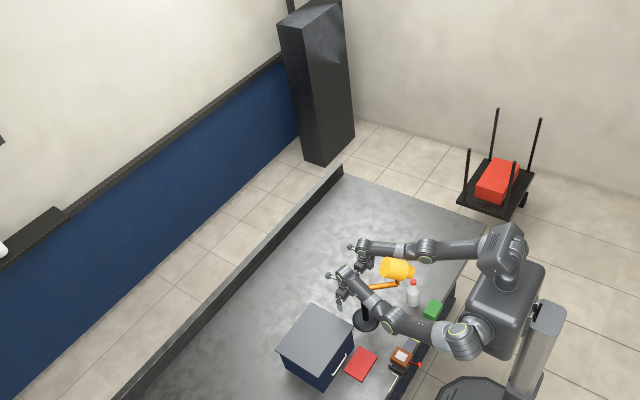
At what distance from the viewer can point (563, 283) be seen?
3.185m

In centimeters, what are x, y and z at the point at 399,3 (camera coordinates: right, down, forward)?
(65.5, -161.9, 374.6)

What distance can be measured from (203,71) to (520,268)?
2872 mm

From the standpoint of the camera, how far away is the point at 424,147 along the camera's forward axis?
442.7 cm

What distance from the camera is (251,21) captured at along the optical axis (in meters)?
3.778

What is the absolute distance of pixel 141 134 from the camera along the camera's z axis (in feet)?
10.756

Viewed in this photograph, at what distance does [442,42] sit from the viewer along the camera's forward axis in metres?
3.743

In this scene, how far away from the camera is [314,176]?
4.344m

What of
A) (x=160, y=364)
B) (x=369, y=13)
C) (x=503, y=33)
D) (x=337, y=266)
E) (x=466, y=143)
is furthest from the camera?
(x=466, y=143)

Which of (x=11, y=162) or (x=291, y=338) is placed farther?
(x=11, y=162)

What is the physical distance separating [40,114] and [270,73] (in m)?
1.957

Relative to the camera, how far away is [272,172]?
447.0cm

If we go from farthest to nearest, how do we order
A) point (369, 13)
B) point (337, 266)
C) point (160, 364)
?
point (369, 13), point (337, 266), point (160, 364)

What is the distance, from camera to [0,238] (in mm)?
2723

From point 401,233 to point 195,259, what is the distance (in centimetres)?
195.3

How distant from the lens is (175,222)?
12.294ft

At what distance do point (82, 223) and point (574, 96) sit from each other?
3.634m

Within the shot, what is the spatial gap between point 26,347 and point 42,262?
616 mm

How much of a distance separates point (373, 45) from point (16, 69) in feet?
9.245

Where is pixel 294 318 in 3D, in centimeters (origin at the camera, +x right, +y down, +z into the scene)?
(-12.9, 60.0, 230.4)

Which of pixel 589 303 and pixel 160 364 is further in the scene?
pixel 589 303

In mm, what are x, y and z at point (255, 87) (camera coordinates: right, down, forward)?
(-565, -986, 3986)
